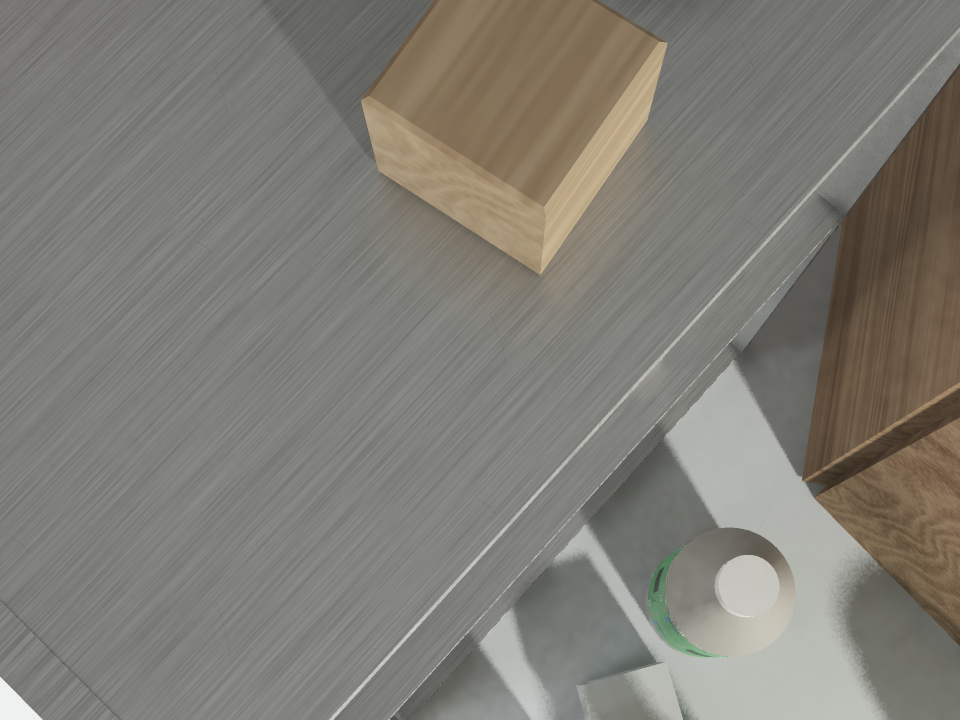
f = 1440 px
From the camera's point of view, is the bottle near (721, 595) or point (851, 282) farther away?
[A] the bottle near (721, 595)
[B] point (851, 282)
B

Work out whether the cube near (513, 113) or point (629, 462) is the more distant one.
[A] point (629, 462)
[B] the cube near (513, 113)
A

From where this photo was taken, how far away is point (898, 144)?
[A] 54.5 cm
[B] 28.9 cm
A

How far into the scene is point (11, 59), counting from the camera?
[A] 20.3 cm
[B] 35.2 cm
B

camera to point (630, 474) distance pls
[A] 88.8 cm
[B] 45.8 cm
A

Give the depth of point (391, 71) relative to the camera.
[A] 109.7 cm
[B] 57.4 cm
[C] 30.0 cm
C

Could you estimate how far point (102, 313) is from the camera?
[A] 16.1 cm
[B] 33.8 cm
B

